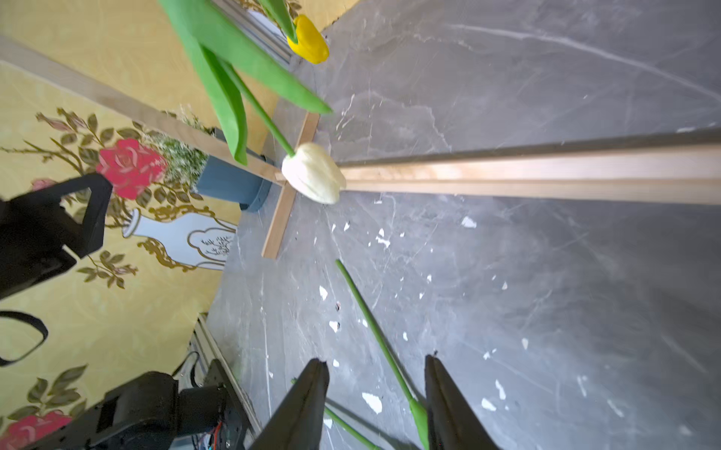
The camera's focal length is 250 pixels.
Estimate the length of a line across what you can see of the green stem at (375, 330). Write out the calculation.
Actual size ≈ 16.6 cm
Edge pixels: (338, 259), (412, 401)
Size in the image = √((412 − 338)² + (401 − 259)²) = 160 px
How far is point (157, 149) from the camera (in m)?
0.586
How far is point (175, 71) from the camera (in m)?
0.597
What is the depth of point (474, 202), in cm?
22.7
